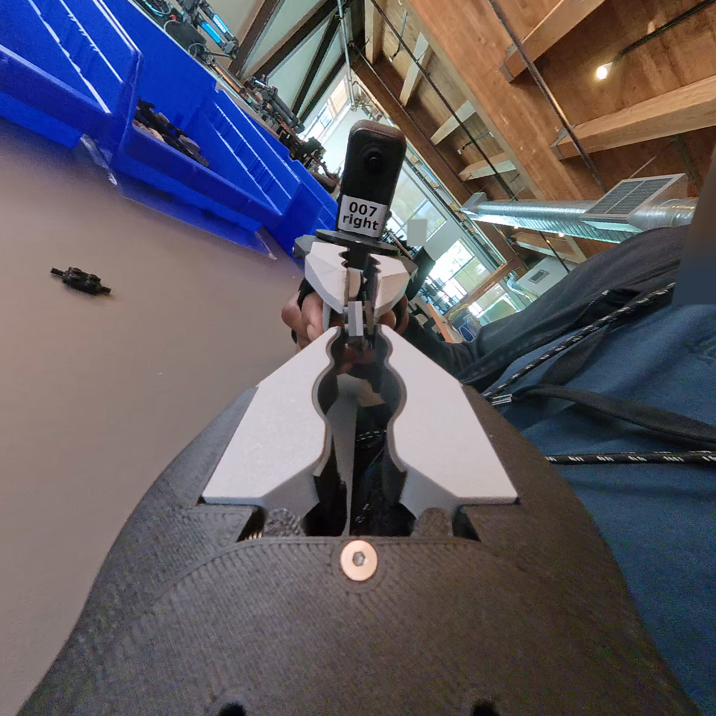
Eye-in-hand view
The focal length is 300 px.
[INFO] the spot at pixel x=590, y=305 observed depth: 9.9in
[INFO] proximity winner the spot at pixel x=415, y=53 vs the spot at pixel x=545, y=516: The spot at pixel x=545, y=516
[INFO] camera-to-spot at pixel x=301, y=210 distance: 19.4in
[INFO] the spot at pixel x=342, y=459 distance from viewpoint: 10.3in
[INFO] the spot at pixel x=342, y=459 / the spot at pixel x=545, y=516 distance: 8.5in
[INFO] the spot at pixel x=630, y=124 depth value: 113.5in
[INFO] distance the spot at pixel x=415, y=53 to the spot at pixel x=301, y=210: 257.7in
